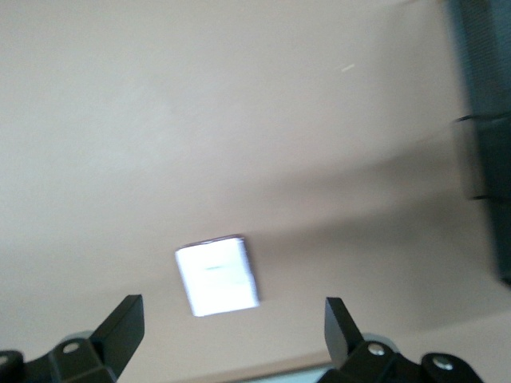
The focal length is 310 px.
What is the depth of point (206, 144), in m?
0.338
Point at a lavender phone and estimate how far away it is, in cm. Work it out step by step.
Pixel: (217, 277)
Opposite edges: (207, 241), (226, 312)
Size in the image = sqrt((226 - 207)^2 + (312 - 241)^2) = 73 px
Actual size: about 9.0 cm
Depth = focal length * actual size / size in the image = 310 * 9.0 / 73 = 38.2 cm
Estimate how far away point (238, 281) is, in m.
0.361
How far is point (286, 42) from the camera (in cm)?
31.8
